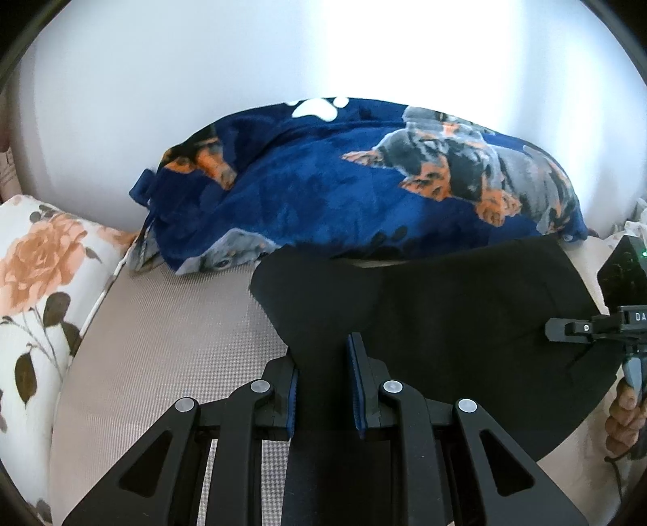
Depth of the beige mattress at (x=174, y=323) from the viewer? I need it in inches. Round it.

Around 8in

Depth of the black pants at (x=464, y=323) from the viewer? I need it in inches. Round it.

Around 5in

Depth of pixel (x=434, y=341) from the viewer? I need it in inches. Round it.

Around 5in

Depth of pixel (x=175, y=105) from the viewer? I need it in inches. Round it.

Around 12in

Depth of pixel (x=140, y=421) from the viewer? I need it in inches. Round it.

Around 5in

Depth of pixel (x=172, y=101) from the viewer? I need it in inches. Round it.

Around 12in

